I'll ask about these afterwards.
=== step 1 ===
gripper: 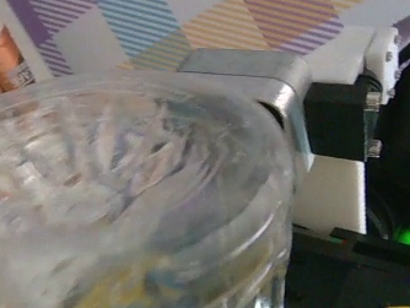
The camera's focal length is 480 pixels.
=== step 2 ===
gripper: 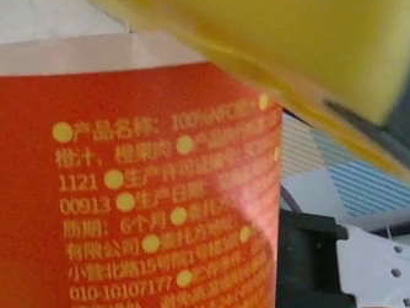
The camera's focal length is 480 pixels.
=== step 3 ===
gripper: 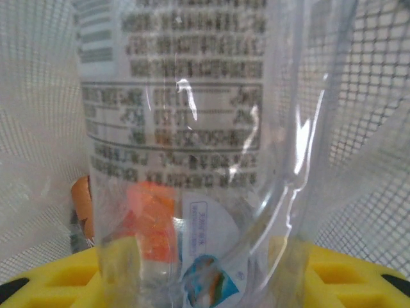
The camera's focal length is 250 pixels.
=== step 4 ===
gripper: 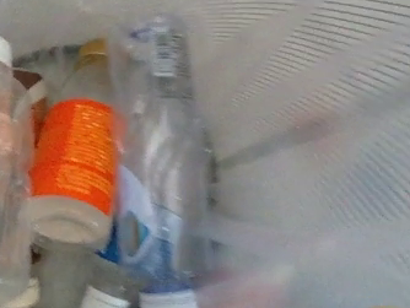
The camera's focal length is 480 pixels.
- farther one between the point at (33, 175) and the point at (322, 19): The point at (33, 175).
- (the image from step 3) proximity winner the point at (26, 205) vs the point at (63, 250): The point at (26, 205).
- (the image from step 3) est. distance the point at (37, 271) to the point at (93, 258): 14 mm.
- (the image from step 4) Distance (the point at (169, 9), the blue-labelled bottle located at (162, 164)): 93 mm.
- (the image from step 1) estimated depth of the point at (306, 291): 164 mm.
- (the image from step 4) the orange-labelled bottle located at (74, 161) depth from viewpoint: 277 mm.
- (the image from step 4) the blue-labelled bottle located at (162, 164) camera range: 295 mm.
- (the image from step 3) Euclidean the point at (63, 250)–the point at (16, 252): 65 mm.
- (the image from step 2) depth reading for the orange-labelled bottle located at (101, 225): 59 mm.
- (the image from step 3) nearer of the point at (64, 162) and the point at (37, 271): The point at (37, 271).
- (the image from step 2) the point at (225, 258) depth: 69 mm.
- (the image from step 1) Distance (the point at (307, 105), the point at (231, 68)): 24 mm.
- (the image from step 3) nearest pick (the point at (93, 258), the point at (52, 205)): The point at (93, 258).
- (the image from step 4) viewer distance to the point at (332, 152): 225 mm.
